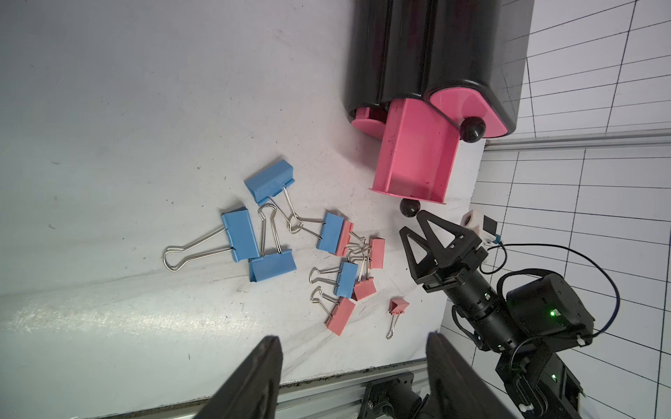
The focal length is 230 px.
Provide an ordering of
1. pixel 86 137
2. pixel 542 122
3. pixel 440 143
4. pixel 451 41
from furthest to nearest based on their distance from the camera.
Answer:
pixel 542 122, pixel 440 143, pixel 451 41, pixel 86 137

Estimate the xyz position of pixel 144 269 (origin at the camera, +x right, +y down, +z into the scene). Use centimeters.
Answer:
(-17.3, 4.8, 20.1)

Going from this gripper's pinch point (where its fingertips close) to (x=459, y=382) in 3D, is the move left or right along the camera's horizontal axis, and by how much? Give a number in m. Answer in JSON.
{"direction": "right", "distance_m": 0.032}

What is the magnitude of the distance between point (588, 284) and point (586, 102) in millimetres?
445

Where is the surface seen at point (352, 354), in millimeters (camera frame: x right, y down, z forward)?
(14, 249, 433)

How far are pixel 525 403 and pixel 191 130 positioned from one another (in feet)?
1.476

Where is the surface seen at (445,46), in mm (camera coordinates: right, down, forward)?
(100, -154, 236)

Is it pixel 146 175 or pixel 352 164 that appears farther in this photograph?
pixel 352 164

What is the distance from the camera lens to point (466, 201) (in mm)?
779

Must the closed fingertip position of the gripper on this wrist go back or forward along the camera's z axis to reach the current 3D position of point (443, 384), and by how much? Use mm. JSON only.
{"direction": "back", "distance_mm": 20}

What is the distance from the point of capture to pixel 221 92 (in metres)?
0.227

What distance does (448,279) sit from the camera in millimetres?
299

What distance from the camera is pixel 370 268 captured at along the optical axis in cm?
41.9

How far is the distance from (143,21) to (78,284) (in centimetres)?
19.4

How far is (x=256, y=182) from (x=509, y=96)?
310 mm

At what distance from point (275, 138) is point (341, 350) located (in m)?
0.343

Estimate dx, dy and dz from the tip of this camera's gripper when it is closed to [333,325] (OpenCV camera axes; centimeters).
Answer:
(-1.9, 11.8, 27.0)

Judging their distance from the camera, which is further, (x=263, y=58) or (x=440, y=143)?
(x=440, y=143)

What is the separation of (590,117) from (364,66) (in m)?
0.729

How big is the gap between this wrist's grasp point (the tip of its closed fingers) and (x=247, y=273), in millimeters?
206

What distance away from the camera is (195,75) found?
210 mm

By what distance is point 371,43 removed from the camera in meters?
0.304

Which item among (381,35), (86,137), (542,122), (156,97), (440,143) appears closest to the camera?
(86,137)

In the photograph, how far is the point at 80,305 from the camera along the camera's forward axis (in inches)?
6.97

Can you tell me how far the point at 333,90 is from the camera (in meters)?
0.323

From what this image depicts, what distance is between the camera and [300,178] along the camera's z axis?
30.3 centimetres

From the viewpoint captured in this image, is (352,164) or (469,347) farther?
(469,347)
